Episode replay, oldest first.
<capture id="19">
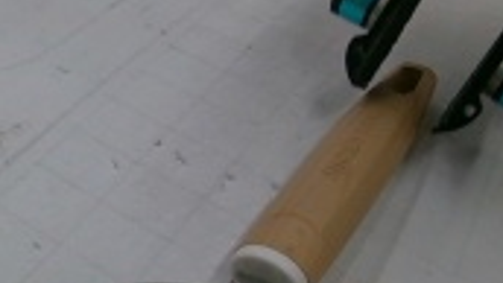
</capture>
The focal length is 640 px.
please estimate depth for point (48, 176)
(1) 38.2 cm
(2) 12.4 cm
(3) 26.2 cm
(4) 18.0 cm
4

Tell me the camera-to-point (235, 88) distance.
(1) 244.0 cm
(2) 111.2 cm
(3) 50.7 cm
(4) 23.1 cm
4

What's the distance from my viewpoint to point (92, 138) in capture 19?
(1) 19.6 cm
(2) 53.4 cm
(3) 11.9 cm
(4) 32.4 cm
1

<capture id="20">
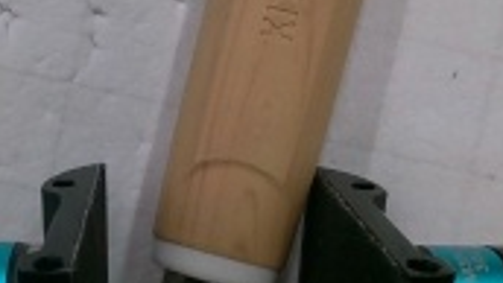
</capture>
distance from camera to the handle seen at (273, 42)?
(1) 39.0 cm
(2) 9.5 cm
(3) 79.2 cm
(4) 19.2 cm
2

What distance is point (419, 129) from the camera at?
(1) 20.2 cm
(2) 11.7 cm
2

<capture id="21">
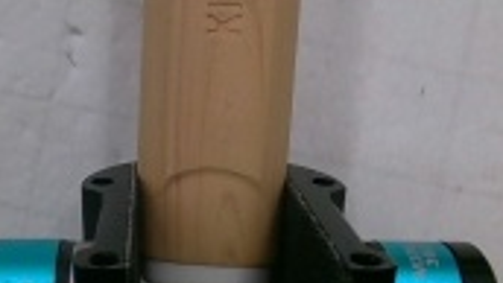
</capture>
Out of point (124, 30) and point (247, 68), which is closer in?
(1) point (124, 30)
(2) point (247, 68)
2

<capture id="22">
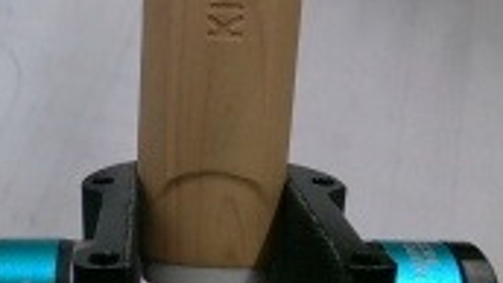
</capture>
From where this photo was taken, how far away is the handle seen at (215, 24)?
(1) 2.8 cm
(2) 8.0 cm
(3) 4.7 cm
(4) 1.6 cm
2

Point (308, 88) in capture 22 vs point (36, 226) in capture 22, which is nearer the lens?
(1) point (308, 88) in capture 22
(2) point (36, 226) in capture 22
2

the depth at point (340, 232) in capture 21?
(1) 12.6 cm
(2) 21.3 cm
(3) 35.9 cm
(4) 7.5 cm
4

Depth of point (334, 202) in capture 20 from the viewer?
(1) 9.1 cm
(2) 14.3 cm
1

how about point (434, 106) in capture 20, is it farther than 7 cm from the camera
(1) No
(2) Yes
2

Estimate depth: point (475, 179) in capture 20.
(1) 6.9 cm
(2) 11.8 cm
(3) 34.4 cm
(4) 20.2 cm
2

